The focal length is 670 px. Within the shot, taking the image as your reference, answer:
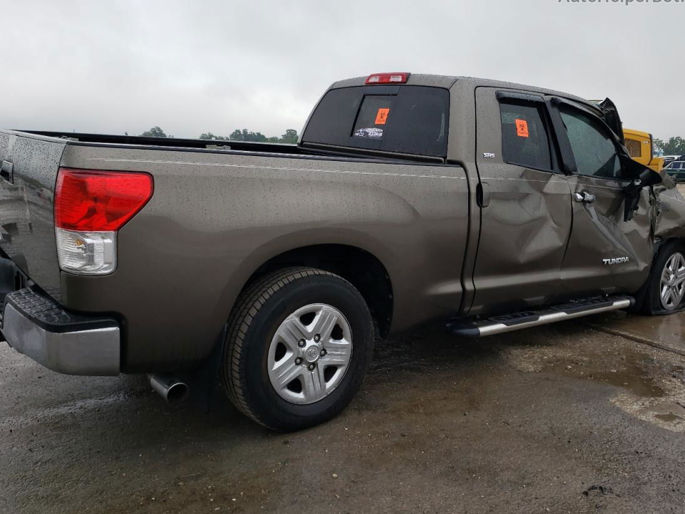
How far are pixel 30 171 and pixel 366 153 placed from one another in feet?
7.04

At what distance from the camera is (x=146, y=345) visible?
2923 mm

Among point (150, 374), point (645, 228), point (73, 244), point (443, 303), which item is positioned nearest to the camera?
point (73, 244)

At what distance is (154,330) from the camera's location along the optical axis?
2.91m

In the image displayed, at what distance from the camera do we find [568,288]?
4596mm

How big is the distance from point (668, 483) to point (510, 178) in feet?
6.27

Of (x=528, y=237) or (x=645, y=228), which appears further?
(x=645, y=228)

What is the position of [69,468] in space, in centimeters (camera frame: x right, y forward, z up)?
(-124, 307, -96)

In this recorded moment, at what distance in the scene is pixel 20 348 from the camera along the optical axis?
2.97 metres

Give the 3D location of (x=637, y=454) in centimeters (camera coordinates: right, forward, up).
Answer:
(145, 325, -97)

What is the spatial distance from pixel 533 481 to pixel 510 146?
82.7 inches

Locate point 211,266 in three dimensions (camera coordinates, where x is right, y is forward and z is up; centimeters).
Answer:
(-58, 296, -4)

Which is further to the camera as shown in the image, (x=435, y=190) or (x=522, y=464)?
(x=435, y=190)

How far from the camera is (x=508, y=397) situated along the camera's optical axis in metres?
3.96

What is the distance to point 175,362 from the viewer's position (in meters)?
3.04

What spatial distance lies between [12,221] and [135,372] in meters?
1.16

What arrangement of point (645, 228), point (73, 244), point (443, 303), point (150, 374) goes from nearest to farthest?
point (73, 244) < point (150, 374) < point (443, 303) < point (645, 228)

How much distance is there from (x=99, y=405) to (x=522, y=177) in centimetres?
285

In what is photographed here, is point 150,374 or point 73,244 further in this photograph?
point 150,374

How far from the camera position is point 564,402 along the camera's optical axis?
12.8 feet

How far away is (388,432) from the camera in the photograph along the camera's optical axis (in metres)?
3.46

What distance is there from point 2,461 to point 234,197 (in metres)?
1.63

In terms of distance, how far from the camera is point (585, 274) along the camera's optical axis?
15.4ft
